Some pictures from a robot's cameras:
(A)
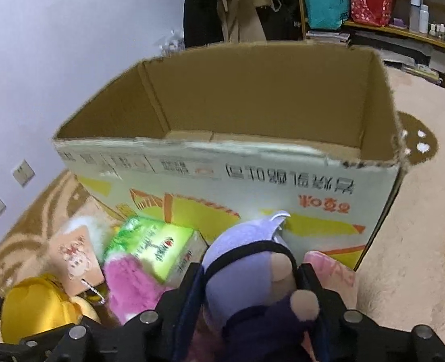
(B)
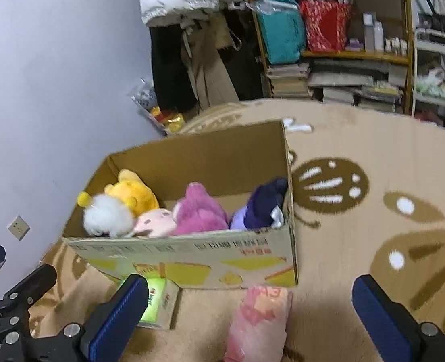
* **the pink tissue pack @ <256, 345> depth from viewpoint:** 6.6 in
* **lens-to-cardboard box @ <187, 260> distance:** 8.2 in
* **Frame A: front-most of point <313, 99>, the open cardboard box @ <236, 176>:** the open cardboard box @ <236, 176>
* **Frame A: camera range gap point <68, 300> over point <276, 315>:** 2.9 in
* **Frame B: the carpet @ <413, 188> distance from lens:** 10.5 in
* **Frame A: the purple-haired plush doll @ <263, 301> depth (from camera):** 3.6 in
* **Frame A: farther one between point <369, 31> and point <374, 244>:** point <369, 31>
